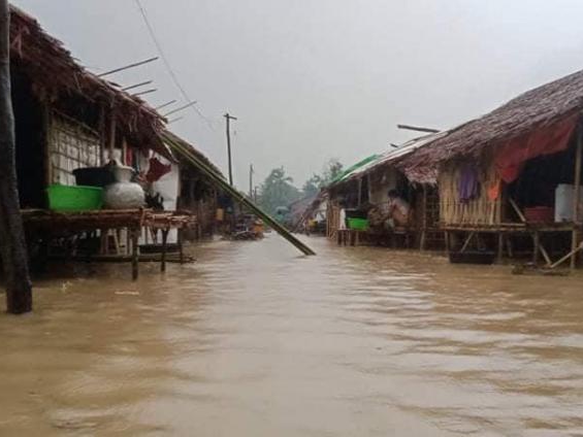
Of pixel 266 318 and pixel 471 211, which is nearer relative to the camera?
pixel 266 318

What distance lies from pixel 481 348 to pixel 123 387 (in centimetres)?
207

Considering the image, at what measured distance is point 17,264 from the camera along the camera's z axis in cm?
469

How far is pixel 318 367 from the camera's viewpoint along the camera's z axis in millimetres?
3166

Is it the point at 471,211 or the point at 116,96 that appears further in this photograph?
the point at 471,211

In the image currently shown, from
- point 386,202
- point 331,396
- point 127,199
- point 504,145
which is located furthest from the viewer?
point 386,202

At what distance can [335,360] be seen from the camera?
3321 millimetres

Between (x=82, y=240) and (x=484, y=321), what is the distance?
8.17 m

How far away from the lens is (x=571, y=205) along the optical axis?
1033cm

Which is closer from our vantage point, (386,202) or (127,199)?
(127,199)

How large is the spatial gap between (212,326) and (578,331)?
2.51 meters

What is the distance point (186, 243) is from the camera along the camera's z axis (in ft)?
64.7

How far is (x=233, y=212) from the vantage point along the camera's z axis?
34011 millimetres

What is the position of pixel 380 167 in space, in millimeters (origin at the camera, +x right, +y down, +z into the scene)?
(2653, -1527, 18413)

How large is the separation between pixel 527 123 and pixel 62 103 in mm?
7175

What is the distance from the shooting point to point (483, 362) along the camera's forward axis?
3.30 meters

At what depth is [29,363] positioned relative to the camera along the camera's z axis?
3149 millimetres

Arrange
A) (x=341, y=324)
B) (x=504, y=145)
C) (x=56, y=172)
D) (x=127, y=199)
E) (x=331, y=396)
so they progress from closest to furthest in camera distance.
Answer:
(x=331, y=396) → (x=341, y=324) → (x=127, y=199) → (x=56, y=172) → (x=504, y=145)

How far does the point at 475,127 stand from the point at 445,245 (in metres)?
3.31

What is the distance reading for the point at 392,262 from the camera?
11291 millimetres

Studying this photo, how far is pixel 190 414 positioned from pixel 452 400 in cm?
110

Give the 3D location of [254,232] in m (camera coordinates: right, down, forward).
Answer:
(-1.63, 0.61, 26.97)

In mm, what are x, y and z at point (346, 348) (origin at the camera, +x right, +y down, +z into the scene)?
(321, 766, 3612)
